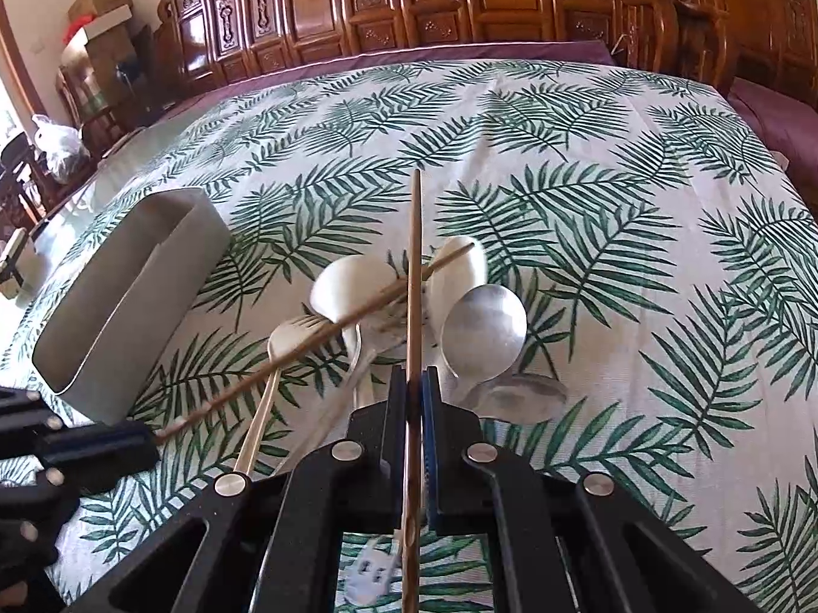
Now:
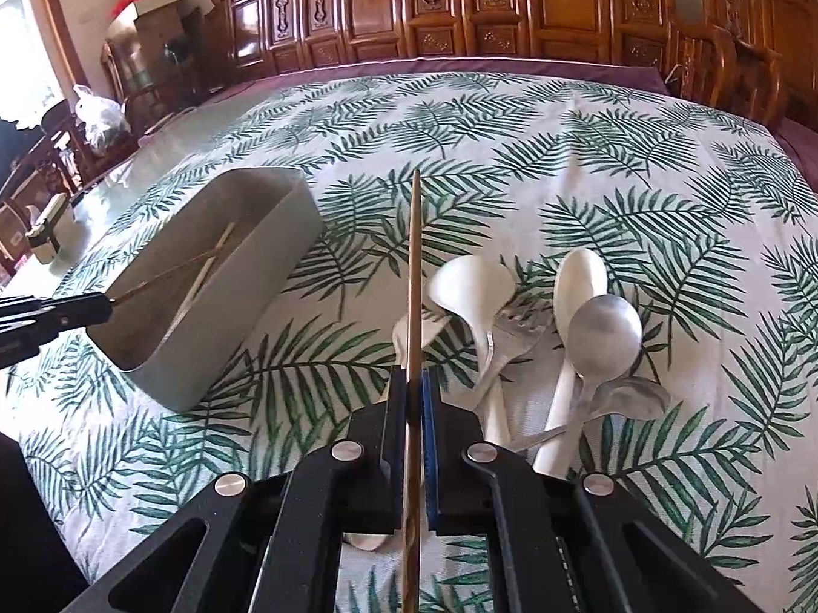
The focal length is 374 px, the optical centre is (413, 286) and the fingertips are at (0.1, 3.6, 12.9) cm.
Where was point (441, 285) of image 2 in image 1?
[317, 289]
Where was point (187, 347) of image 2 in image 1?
[108, 366]
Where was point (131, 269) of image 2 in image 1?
[67, 298]
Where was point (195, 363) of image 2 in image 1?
[118, 381]
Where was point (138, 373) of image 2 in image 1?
[68, 393]
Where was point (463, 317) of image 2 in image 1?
[333, 320]
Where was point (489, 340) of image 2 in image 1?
[358, 342]
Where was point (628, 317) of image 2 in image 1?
[508, 309]
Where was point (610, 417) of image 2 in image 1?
[492, 421]
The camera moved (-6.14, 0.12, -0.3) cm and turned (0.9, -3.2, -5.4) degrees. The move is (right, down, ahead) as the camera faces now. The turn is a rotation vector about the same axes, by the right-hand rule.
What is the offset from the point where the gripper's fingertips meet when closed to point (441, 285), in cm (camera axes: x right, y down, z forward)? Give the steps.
In image 1: (317, 289)
Lens distortion: small
Without the rotation = (317, 289) rotated by (-0.9, 3.2, 5.4) degrees = (339, 287)
Disparity in x = 339 - 441 = -102 px
Pixels from centre = 339 - 413 = -74 px
Depth = (focal length * move right - pixels from centre * move ahead) / disparity = (374 * (-6.14) - (-74) * (-0.3)) / (-102) = (-2296.36 - 22.2) / (-102) = -2318.56 / (-102) = 22.7 cm
Right of the camera = (x - centre x) * depth / focal length = (441 - 413) * 22.7 / 374 = 1.7 cm
Down from the camera = (y - centre y) * depth / focal length = (285 - 286) * 22.7 / 374 = -0.1 cm
From the fingertips = (right, down, depth) - fingertips = (1.7, -0.1, 22.7) - (0.1, 3.6, 12.9) = (1.6, -3.7, 9.8) cm
If I closed now, would that point be between the fingertips? no
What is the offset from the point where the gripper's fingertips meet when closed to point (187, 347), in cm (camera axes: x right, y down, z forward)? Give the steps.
In image 1: (108, 366)
Lens distortion: too large to triangulate
Estimated depth ~ 19.3 cm
Right of the camera ~ -13.6 cm
Down from the camera ~ 3.7 cm
From the fingertips = (right, down, depth) - fingertips = (-13.6, 3.7, 19.3) - (0.1, 3.6, 12.9) = (-13.7, 0.1, 6.4) cm
If I closed now, would that point be between the fingertips? no
